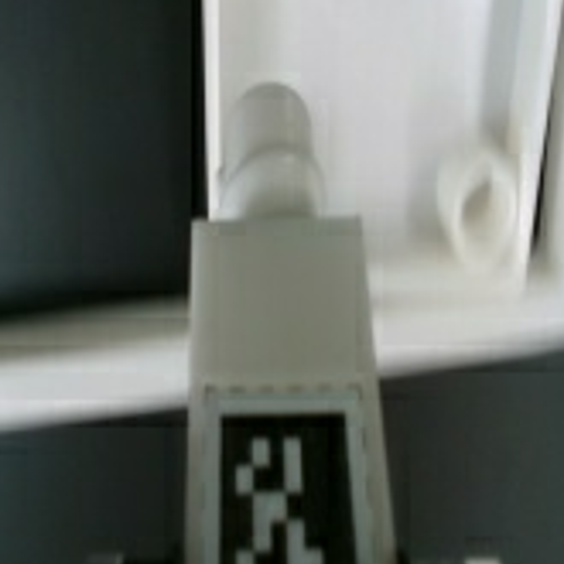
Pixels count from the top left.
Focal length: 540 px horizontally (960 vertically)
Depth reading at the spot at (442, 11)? 28.1 cm
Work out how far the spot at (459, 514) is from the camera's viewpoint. 37.5 cm
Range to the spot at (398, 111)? 29.2 cm
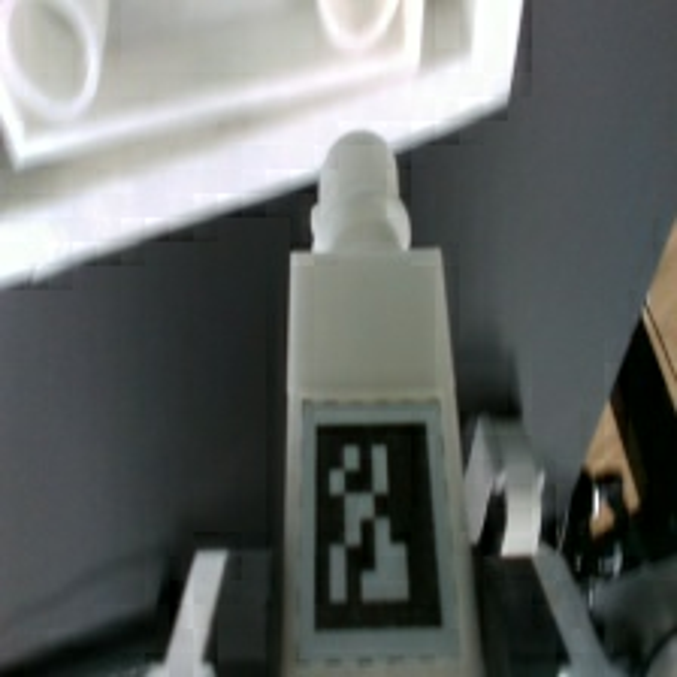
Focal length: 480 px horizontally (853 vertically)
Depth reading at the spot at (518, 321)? 35.9 cm
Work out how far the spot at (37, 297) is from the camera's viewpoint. 27.2 cm
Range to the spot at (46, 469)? 35.2 cm
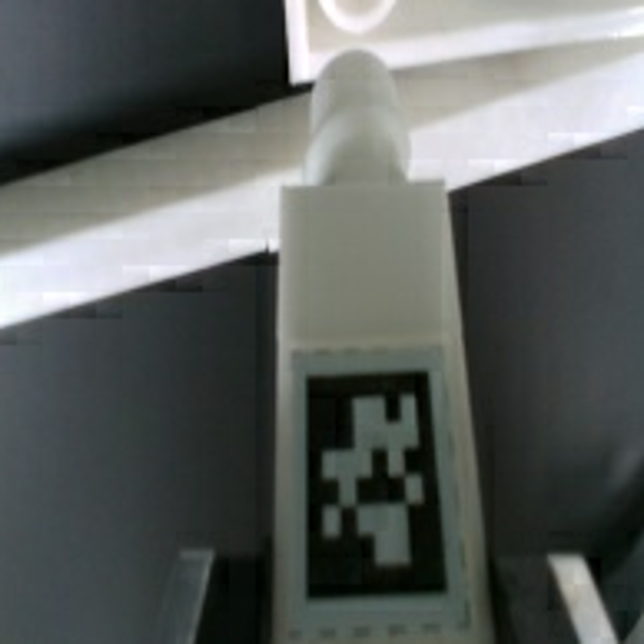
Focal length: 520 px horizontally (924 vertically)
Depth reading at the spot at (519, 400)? 31.9 cm
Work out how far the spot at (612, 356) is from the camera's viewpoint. 30.9 cm
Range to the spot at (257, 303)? 27.5 cm
